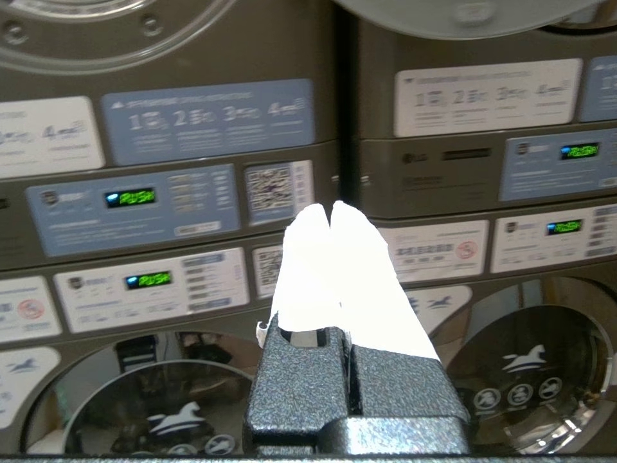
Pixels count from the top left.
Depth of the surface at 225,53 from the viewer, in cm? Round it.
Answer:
55cm.
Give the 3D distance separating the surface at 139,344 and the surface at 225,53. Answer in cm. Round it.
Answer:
48cm.
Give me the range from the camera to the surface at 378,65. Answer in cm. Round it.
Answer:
60cm.
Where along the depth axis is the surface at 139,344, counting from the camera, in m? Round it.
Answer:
0.68m.
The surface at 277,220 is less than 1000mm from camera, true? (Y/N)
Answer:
Y.
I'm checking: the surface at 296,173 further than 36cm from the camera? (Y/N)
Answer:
Y.
